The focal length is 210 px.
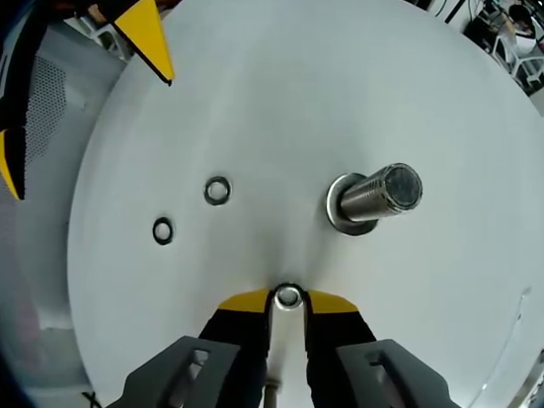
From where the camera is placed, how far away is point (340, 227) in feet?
0.363

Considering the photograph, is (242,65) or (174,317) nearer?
(174,317)

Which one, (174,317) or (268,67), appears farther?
(268,67)

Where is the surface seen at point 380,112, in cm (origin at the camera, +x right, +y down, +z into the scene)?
(8.3, -7.1, 13.5)

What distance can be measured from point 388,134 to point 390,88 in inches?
1.95

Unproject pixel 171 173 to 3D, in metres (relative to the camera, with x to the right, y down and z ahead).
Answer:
(-0.071, -0.021, 0.135)

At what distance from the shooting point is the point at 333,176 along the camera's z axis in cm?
13.0

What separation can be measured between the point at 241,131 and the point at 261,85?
0.043 m

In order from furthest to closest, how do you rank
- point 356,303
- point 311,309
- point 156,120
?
point 156,120 > point 356,303 > point 311,309

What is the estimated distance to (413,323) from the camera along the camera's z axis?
0.372 feet

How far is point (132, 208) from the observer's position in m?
0.133

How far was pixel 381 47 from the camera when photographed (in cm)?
14.5

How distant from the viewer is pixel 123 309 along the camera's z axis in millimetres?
123

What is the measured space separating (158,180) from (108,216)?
0.060 metres

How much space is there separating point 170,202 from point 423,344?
22.8 cm

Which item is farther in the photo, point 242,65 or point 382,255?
point 242,65

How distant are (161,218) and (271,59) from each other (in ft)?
0.495

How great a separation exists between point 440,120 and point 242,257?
20.3 centimetres

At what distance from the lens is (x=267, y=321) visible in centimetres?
7.8

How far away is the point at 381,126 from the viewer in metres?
0.134

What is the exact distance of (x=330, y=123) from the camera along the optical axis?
0.135 m

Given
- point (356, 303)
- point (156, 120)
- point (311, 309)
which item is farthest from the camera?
point (156, 120)

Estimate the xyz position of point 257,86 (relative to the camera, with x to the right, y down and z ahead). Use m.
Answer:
(-0.012, -0.089, 0.141)
